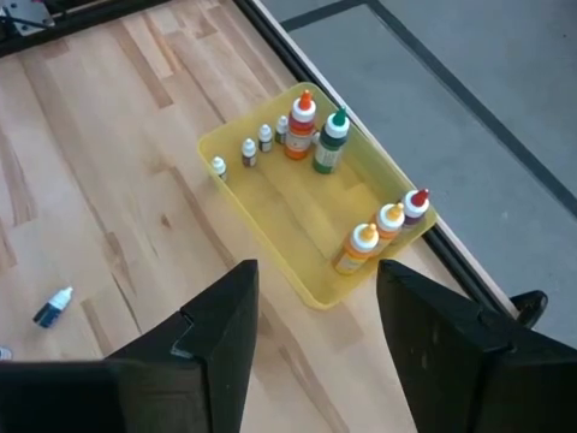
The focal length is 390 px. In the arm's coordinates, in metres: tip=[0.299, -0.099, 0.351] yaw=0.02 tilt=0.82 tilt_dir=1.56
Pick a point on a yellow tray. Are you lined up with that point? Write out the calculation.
Yellow tray: pixel (303, 206)
Going straight down, the gripper lands at: (286, 373)
Offset right in the picture ≈ 0.021 m
Offset up in the picture ≈ 0.208 m
Picture right, in the arm's axes = (cos(yaw), sin(yaw)) = (cos(0.02), sin(0.02)) = (1.000, 0.020)
Picture up, in the arm's axes = (-sin(yaw), cos(yaw)) = (-0.020, 1.000)
Move = offset right * picture right + offset up * picture up = 0.021 * (1.000, 0.020) + 0.208 * (-0.020, 1.000) = (0.017, 0.208) m
Goal = tip + move = (0.299, -0.099) + (0.017, 0.208) = (0.316, 0.109) m
Length of the move = sqrt(0.017^2 + 0.208^2) = 0.209 m
Lined up (within 0.02 m)? 0.209 >= 0.02, so no
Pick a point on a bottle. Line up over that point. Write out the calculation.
Bottle: pixel (332, 140)
Going straight down, the gripper lands at: (286, 373)
Offset right in the picture ≈ 0.052 m
Offset up in the picture ≈ 0.259 m
Picture right, in the arm's axes = (cos(yaw), sin(yaw)) = (cos(0.02), sin(0.02)) = (1.000, 0.020)
Picture up, in the arm's axes = (-sin(yaw), cos(yaw)) = (-0.020, 1.000)
Move = offset right * picture right + offset up * picture up = 0.052 * (1.000, 0.020) + 0.259 * (-0.020, 1.000) = (0.047, 0.260) m
Goal = tip + move = (0.299, -0.099) + (0.047, 0.260) = (0.346, 0.161) m
Length of the move = sqrt(0.047^2 + 0.260^2) = 0.264 m
Lined up already (within 0.02 m)? 0.264 >= 0.02, so no
